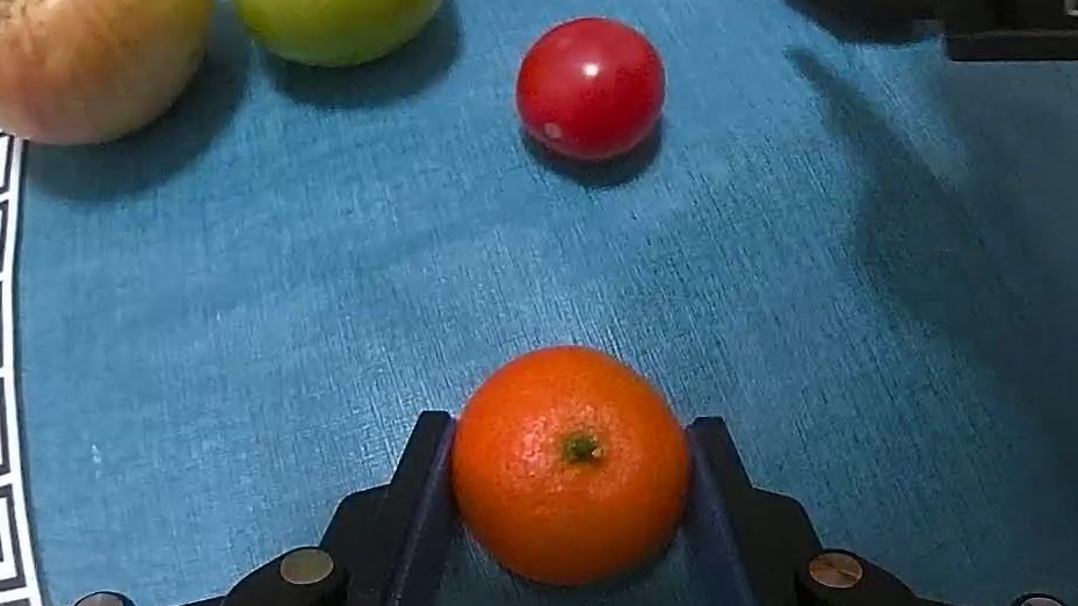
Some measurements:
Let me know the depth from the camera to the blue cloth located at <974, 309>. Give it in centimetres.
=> 15.0 cm
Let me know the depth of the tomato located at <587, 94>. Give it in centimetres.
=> 14.0 cm
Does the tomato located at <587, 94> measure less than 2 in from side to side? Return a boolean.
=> true
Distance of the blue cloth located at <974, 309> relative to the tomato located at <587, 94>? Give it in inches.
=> 4.0 in
